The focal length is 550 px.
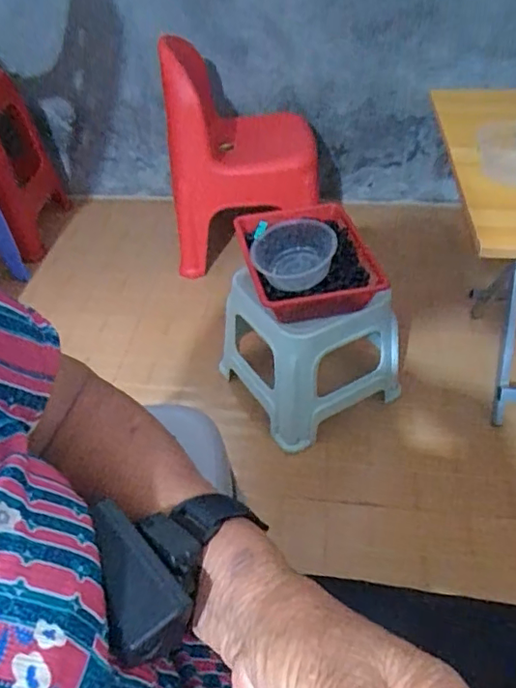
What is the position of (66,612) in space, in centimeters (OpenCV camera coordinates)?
(-7.1, 10.0, 20.3)

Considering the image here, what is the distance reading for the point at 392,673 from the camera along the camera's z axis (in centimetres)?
19.9

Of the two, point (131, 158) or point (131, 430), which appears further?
point (131, 158)

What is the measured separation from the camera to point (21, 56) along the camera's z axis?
1.48 m

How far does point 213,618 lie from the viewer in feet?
0.81

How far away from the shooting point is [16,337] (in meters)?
0.29

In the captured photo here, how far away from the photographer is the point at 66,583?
8.28 inches

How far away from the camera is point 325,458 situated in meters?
1.07

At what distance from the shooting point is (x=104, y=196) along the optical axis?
165.8cm

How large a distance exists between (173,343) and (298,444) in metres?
0.50

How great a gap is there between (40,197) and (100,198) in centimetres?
17.5

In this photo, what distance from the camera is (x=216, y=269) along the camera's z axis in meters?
1.40

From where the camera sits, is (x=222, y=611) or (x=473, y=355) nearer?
(x=222, y=611)

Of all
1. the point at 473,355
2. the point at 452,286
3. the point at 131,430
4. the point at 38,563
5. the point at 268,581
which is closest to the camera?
the point at 38,563

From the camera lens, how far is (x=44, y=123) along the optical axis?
5.193ft

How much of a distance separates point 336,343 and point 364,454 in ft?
0.79

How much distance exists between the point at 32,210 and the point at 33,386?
1.37 m

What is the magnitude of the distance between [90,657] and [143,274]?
1.38m

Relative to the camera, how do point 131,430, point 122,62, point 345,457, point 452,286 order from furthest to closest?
point 452,286
point 122,62
point 345,457
point 131,430

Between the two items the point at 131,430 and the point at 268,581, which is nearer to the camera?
the point at 268,581

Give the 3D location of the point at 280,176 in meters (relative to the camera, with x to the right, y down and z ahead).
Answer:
(0.054, -0.400, 1.302)

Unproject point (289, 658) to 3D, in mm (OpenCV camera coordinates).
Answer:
(12, 115, 200)
